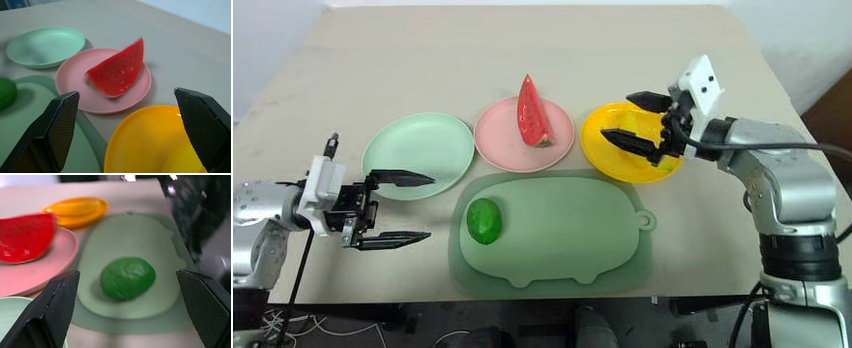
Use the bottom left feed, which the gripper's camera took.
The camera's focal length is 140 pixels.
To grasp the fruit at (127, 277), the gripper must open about 6.7 centimetres.
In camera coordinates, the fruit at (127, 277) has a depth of 16.2 centimetres.
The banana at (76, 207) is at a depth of 41.8 centimetres.
